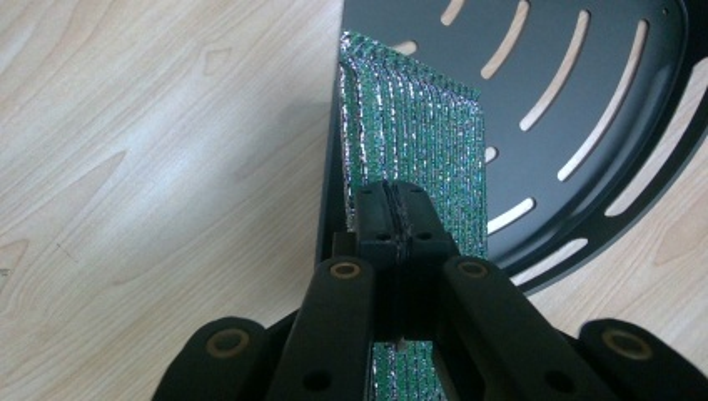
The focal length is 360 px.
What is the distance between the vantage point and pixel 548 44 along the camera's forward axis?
225 millimetres

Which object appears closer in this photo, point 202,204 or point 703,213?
point 202,204

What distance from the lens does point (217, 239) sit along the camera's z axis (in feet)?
0.692

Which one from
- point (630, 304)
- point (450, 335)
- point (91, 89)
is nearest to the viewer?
point (450, 335)

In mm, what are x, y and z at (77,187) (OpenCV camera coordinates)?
(-156, -7, 203)

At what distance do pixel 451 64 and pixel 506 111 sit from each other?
4.5 cm

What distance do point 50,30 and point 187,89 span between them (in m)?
0.079

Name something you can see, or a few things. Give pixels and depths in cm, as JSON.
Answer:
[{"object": "tray", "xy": [583, 101], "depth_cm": 22.8}]

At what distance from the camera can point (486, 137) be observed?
8.78 inches

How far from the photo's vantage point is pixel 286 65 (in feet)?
0.697

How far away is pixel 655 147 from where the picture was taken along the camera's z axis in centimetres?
22.2

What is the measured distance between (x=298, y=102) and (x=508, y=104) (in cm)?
12.9

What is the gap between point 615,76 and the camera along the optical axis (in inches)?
9.04

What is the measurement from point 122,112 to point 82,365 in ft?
0.479

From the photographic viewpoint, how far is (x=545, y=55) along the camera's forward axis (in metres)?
0.225

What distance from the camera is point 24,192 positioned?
0.201m

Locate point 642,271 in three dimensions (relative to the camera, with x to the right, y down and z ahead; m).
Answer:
(0.189, 0.046, 0.236)

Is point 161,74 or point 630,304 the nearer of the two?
point 161,74
